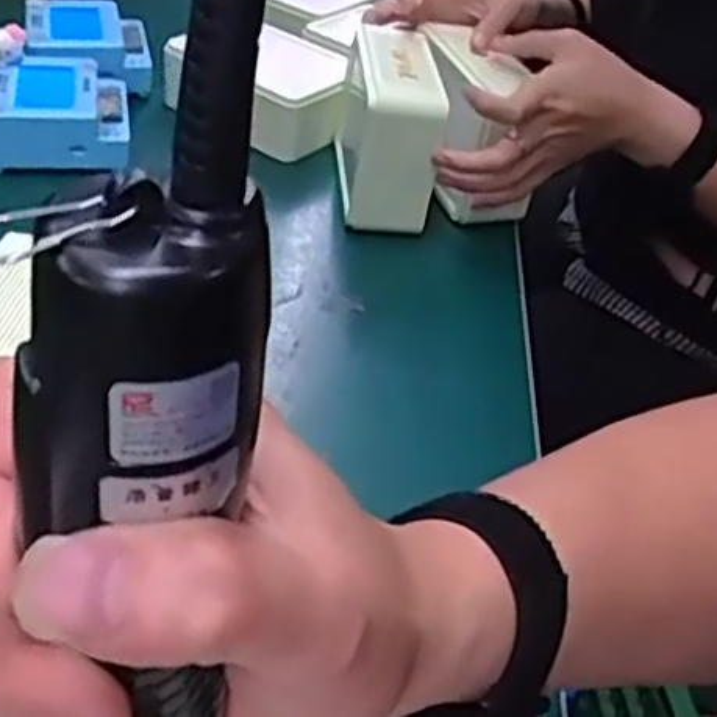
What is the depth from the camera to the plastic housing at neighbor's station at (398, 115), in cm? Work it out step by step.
Edge pixels: (408, 31), (372, 232)
Real span across the line of sight ≈ 14.9 cm
Apparent span = √((408 - 372)² + (232 - 31)²) = 204 px
Focal length ≈ 1020 px
Depth = focal length · real span / apparent span = 1020 · 14.9 / 204 = 74.5 cm
